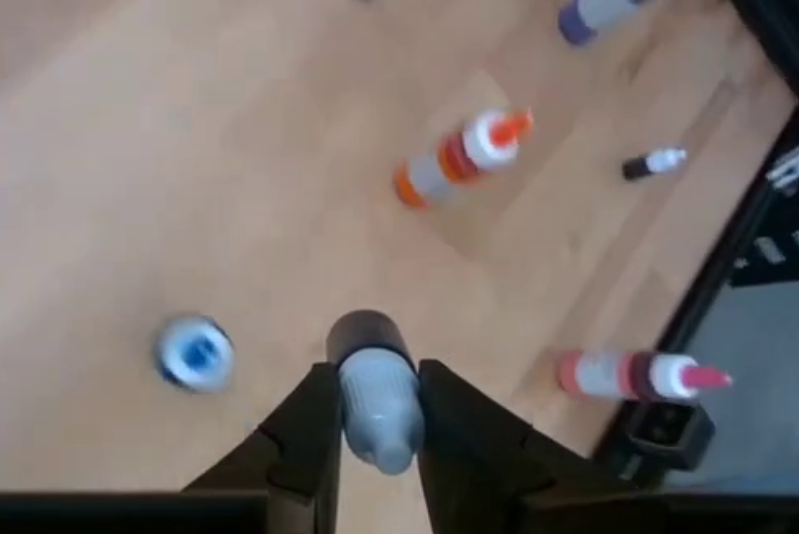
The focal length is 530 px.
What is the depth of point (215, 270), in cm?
33.0
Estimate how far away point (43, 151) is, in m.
0.300
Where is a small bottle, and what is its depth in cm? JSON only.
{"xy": [478, 148], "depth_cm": 29.7}
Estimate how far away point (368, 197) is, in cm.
37.3
